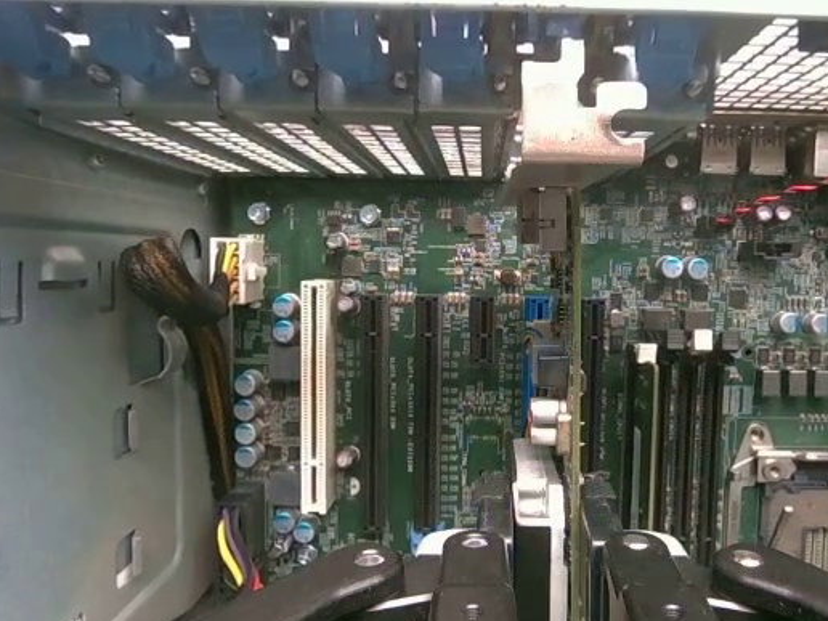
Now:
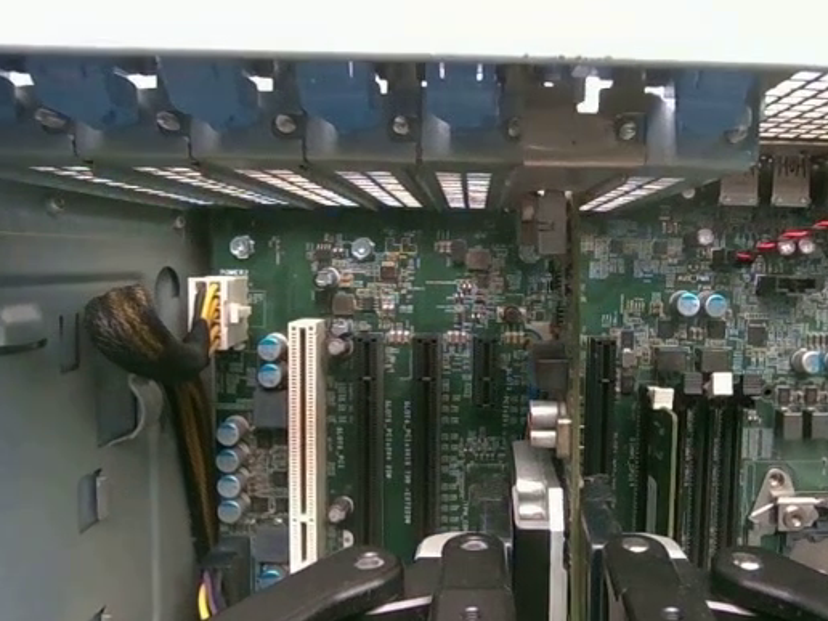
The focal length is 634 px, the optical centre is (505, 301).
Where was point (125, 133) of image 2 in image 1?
[163, 86]
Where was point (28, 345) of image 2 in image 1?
[72, 283]
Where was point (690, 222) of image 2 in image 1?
[675, 191]
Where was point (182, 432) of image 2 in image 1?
[203, 381]
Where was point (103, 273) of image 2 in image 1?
[136, 227]
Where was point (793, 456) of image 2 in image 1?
[772, 412]
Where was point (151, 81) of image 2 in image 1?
[186, 41]
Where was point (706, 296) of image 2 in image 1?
[689, 259]
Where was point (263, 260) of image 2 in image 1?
[278, 226]
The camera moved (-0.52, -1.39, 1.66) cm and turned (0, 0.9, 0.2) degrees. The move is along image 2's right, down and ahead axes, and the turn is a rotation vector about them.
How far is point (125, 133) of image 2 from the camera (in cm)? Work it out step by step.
Match in image 1: (163, 86)
Lens distortion: small
With the camera's turn undone = (163, 86) rotated by (0, -0.9, -0.2) degrees = (149, 85)
Shift in y = 85 - 133 = -48 px
Pixels from centre = 85 - 301 = -216 px
Depth = (focal length × move down - pixels from centre × move ahead) / shift = (634 × (-1.39) - (-216) × 1.66) / (-48) = (-881.26 - (-358.56)) / (-48) = -522.7 / (-48) = 10.9 cm
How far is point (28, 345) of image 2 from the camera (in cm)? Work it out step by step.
Match in image 1: (72, 283)
Lens distortion: small
With the camera's turn undone = (72, 283) rotated by (0, -0.9, -0.2) degrees = (57, 284)
Shift in y = 284 - 345 = -61 px
Pixels from centre = 284 - 301 = -17 px
Depth = (focal length × move down - pixels from centre × move ahead) / shift = (634 × (-1.39) - (-17) × 1.66) / (-61) = (-881.26 - (-28.22)) / (-61) = -853.04 / (-61) = 14.0 cm
